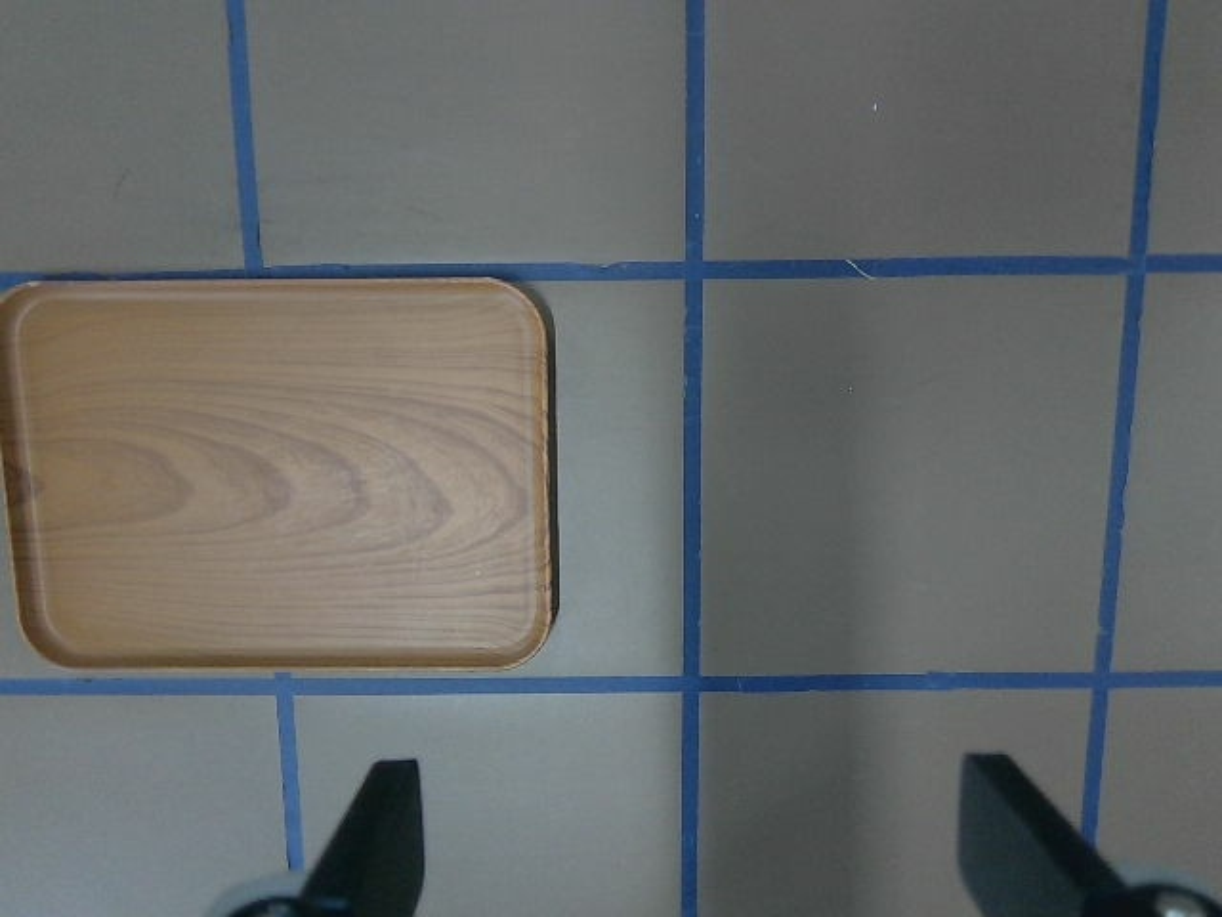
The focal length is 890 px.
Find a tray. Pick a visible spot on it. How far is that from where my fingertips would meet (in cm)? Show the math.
Where the fingertips would meet: pixel (684, 779), depth ≈ 16.0 cm
Tray: pixel (279, 469), depth ≈ 50.6 cm
Forward = object depth − fingertip depth = 50.6 − 16.0 = 34.6 cm
Right of the fingertips ≈ -20.5 cm
Down from the fingertips ≈ -5.3 cm
Straight-line distance = √(forward² + right² + down²) = √(34.6² + (-20.5)² + (-5.3)²) = 40.6 cm
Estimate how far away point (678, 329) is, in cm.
49.3
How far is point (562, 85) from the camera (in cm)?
47.3
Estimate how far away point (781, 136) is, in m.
0.476
